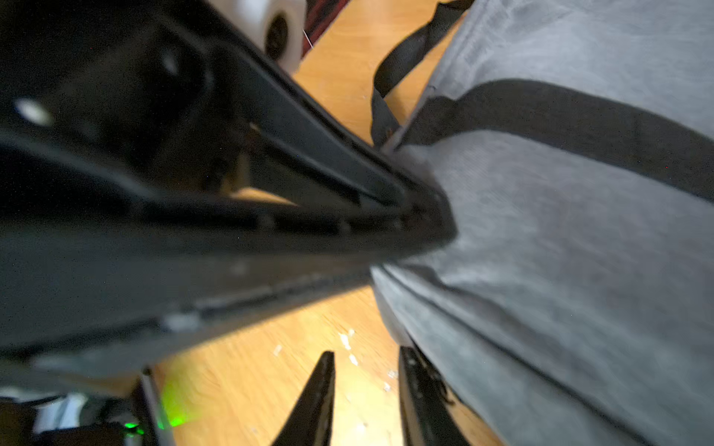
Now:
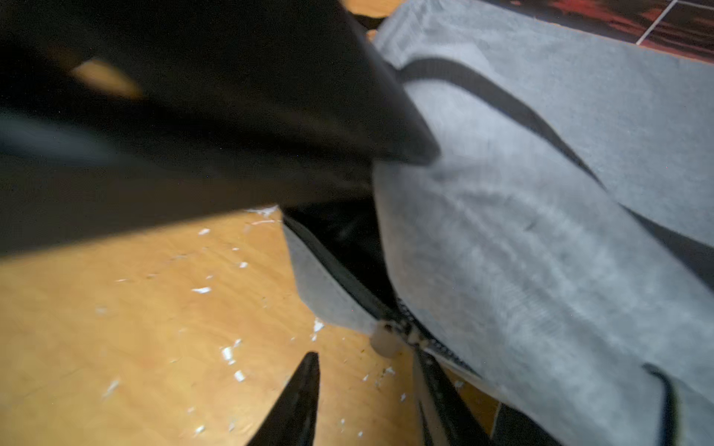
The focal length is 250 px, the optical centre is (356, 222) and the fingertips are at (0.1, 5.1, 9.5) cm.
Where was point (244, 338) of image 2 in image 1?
[356, 330]
